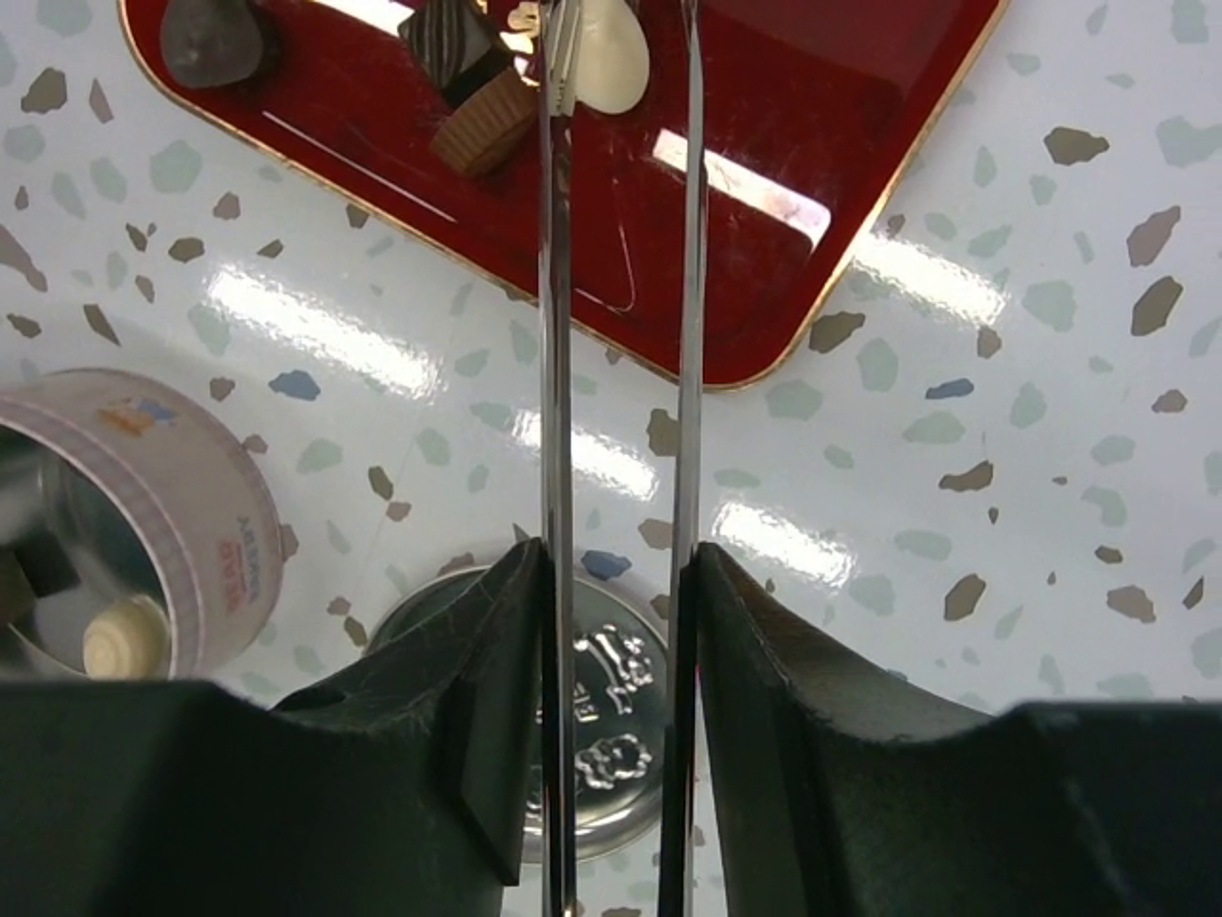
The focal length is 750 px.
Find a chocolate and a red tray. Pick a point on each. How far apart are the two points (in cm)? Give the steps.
Chocolate: pixel (218, 42), depth ~ 22.8 cm
Red tray: pixel (825, 86), depth ~ 23.7 cm
Gap across the image ~ 18.9 cm
Depth gap = 23.7 - 22.8 = 0.9 cm
Total distance = sqrt(gap across the image**2 + depth gap**2) = sqrt(18.9**2 + 0.9**2) = 18.9 cm
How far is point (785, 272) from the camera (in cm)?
25.3
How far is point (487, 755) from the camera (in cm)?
8.5
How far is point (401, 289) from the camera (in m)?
0.27
